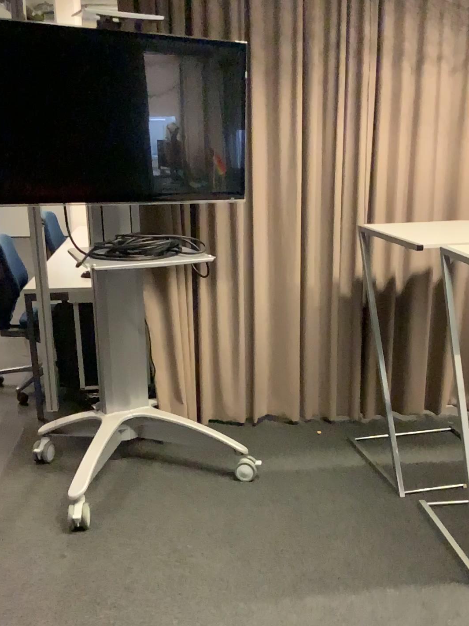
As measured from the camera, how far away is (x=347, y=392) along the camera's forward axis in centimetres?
380

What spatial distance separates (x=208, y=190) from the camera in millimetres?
3099

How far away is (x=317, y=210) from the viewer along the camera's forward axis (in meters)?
3.54

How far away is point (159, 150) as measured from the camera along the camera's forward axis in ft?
9.73

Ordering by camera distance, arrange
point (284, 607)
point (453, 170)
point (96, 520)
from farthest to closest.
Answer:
point (453, 170) > point (96, 520) > point (284, 607)

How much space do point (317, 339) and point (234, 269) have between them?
58 cm

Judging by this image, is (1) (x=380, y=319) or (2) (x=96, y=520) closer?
(2) (x=96, y=520)

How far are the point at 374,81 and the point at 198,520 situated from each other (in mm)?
2159

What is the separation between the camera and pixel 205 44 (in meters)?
2.97

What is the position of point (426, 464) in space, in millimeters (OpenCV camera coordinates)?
(901, 711, 3237)

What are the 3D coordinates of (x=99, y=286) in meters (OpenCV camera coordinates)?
(-0.62, -0.12, 3.26)

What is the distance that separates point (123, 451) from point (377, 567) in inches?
56.4

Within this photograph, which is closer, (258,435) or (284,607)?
(284,607)

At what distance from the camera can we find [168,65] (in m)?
2.91

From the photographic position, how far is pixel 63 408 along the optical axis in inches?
154

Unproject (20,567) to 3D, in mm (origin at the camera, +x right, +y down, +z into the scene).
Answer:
(-767, 911, 2517)

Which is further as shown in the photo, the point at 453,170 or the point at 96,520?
the point at 453,170

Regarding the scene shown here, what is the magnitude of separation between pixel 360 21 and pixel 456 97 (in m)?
0.59

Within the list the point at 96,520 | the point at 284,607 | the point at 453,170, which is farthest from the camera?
the point at 453,170

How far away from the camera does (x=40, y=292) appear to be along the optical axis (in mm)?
3659

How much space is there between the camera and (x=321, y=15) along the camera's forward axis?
329 cm

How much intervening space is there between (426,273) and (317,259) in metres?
0.57

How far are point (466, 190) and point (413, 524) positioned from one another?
1.72 metres
